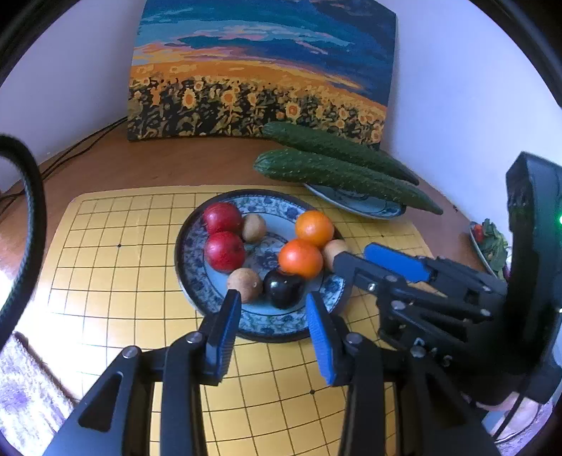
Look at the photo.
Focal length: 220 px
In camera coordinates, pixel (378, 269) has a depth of 4.8 in.
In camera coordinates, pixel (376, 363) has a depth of 2.3 in.
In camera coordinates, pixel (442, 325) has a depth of 2.9 in.
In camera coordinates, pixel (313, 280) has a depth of 7.0 in.
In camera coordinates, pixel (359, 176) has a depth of 8.8 in.
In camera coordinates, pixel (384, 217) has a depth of 9.0 in.
